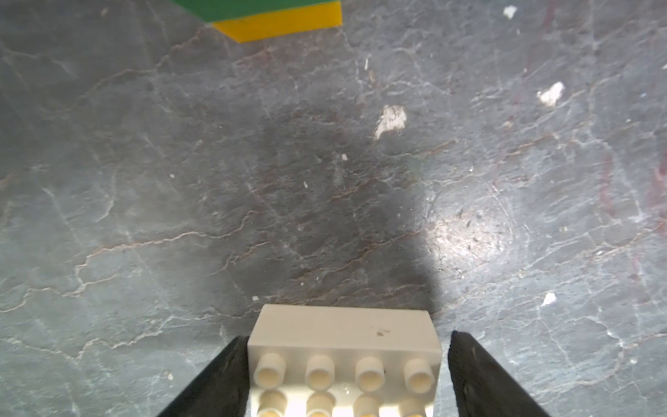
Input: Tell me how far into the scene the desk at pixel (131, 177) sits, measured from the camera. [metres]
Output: 0.097 m
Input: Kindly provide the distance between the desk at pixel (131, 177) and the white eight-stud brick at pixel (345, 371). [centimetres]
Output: 9.2 cm
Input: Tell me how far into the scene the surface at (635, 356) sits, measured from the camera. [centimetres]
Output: 10.8 cm
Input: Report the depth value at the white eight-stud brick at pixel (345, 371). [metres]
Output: 0.088 m
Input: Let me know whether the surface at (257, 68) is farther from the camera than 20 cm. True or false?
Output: false
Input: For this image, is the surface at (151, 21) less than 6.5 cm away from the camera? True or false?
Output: false
